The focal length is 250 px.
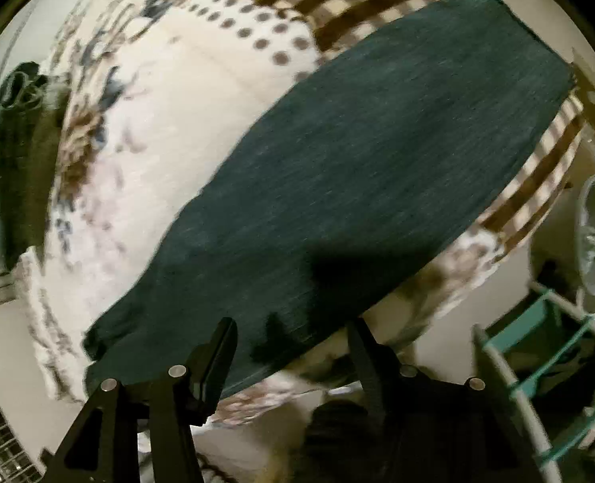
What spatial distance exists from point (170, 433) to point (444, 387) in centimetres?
8.2

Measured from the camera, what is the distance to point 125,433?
41 millimetres

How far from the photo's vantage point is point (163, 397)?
0.056m

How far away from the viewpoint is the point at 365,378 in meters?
0.080

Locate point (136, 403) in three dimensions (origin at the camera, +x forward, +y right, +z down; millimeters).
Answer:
(55, -54, 53)

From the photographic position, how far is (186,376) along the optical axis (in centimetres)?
6.9

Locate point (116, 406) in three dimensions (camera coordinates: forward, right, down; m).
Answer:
(0.046, -0.056, 0.049)

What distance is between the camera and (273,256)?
0.405 ft

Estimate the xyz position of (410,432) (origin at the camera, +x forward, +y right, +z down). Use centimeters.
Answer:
(4.4, 3.0, 4.9)

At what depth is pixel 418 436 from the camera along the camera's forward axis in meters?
0.042

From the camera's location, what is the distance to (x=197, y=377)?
7.0cm

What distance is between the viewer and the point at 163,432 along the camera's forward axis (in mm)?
42

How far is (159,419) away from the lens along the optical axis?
47 mm
